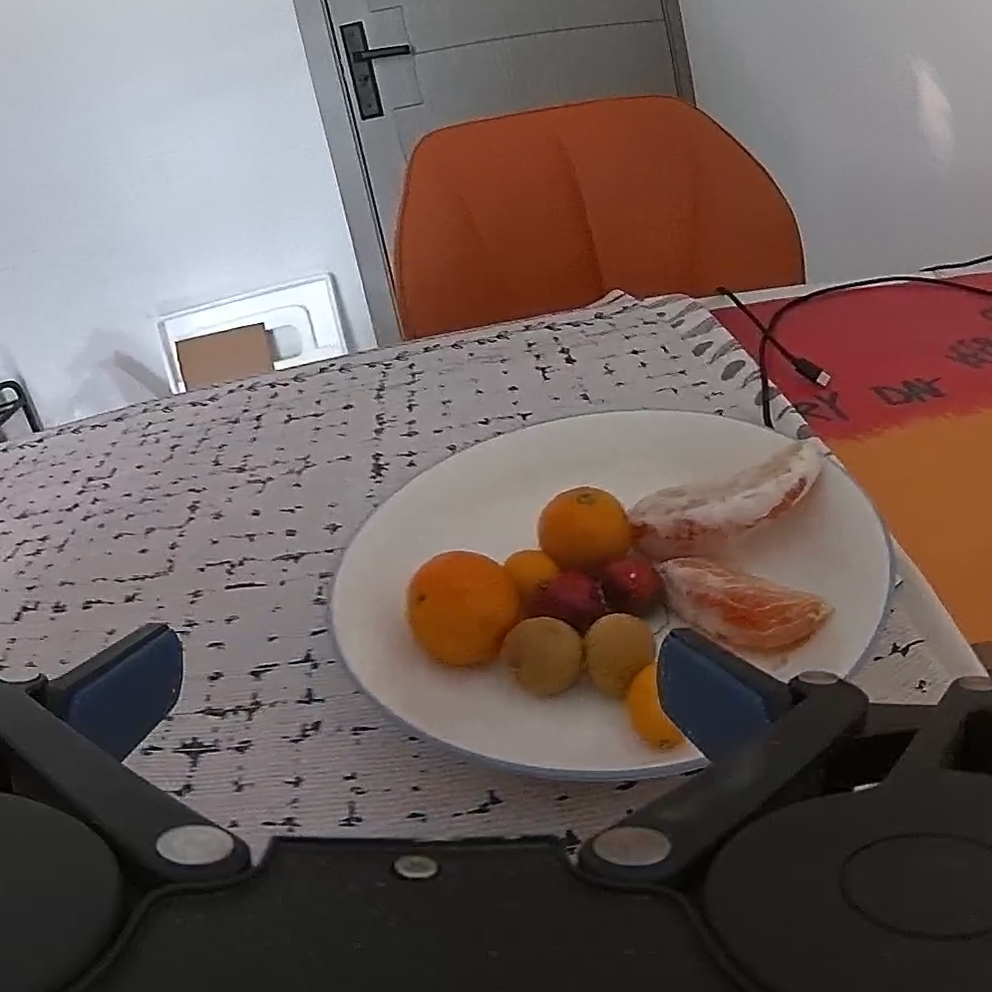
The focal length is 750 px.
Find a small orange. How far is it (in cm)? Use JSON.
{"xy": [464, 607], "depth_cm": 25.1}
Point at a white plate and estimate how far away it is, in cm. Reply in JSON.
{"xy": [481, 499], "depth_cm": 32.8}
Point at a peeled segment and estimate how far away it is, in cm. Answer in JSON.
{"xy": [691, 517], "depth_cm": 26.7}
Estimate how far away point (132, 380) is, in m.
1.80
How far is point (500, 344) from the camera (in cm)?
54.9
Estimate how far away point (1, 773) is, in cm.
7.6
